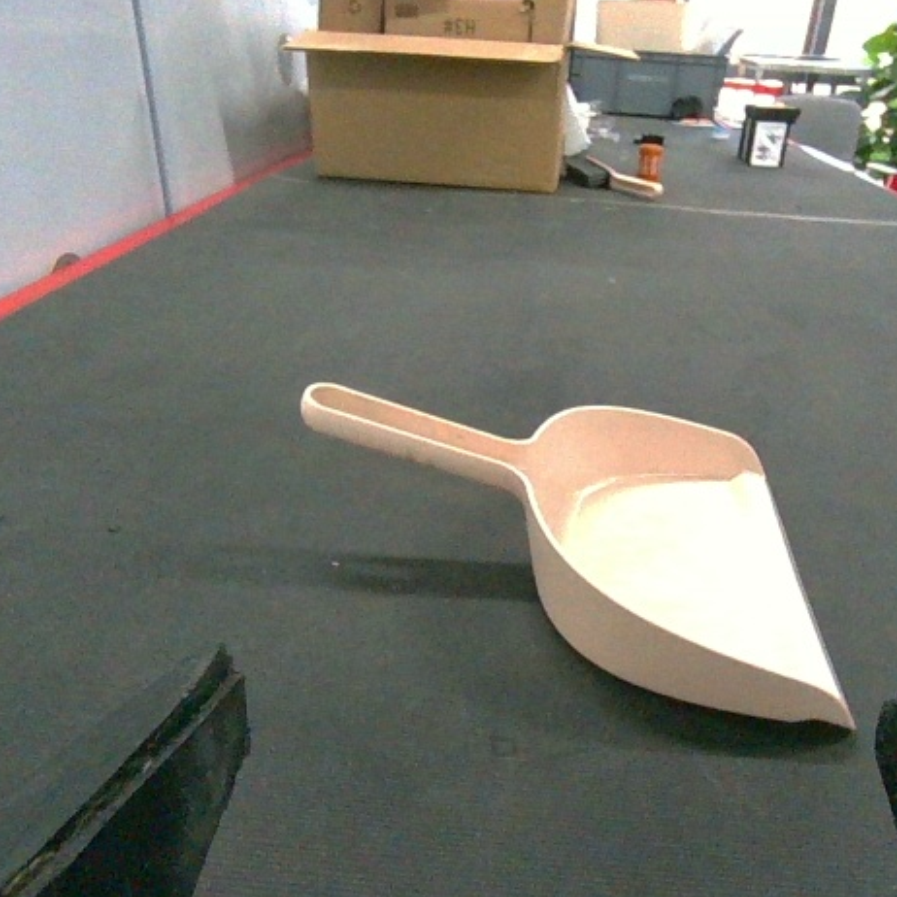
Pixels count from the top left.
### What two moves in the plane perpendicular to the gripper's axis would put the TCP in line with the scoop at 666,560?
3.4 inches right, 8.2 inches down

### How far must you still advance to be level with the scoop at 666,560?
approximately 11.8 inches

